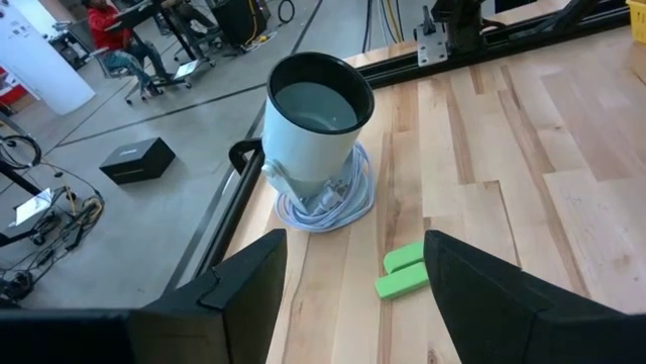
Determine the length of the lamp at x=319, y=107. Use a full sentence. -> Measured along its longest side, the lamp at x=319, y=107 is about 20.9 cm.
Now determine: the light-green eraser block at x=409, y=278 or the lamp at x=319, y=107, which is farther from the camera? Use a full sentence. -> From the camera's viewpoint, the farther of the light-green eraser block at x=409, y=278 and the lamp at x=319, y=107 is the lamp.
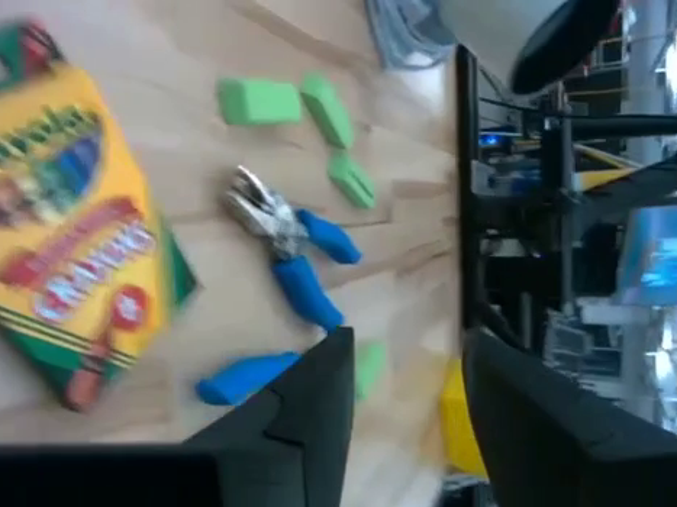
Now determine: the yellow-and-green Crayola box at x=32, y=216 or the green eraser block at x=261, y=102, which is farther from the camera? Use a full sentence. -> From the camera's viewpoint, the farther of the yellow-and-green Crayola box at x=32, y=216 and the green eraser block at x=261, y=102 is the green eraser block.
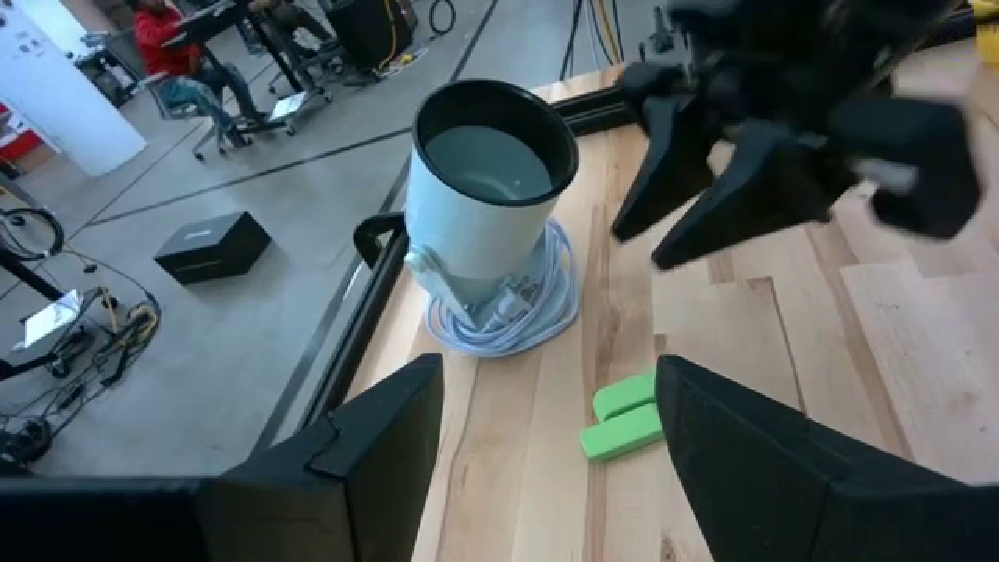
Now determine: the white cylindrical cup at x=494, y=163 or the light-green eraser block at x=622, y=434, which is farther from the camera? Use a full sentence. -> From the camera's viewpoint, the farther of the white cylindrical cup at x=494, y=163 and the light-green eraser block at x=622, y=434 is the white cylindrical cup.
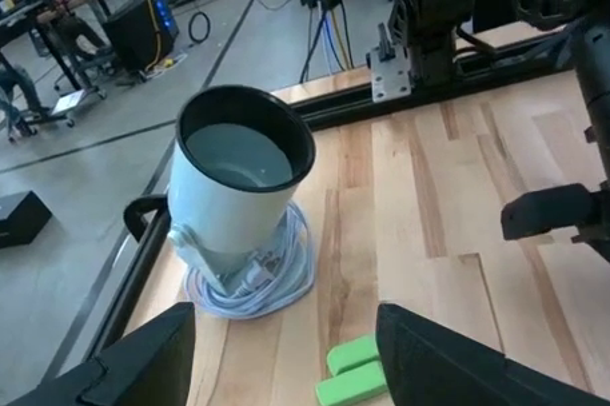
Now determine: the light-green eraser block at x=354, y=386 or the lamp at x=244, y=147, which is farther from the camera? Use a full sentence. -> From the camera's viewpoint, the farther of the light-green eraser block at x=354, y=386 and the lamp at x=244, y=147 is the lamp.
